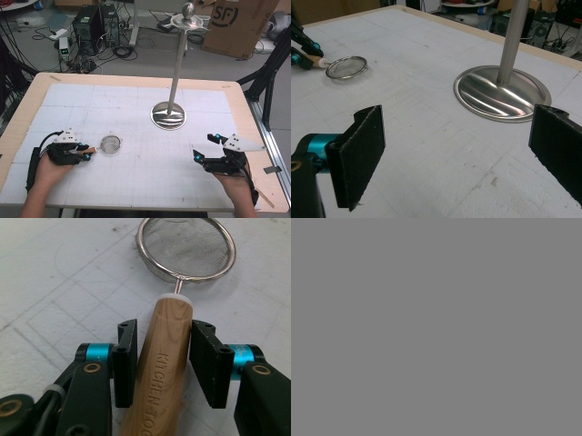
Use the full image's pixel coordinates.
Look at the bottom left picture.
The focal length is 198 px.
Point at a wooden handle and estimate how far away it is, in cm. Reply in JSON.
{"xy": [163, 363], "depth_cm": 8.1}
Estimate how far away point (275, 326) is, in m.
0.128
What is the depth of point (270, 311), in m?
0.134
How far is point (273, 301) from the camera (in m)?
0.138
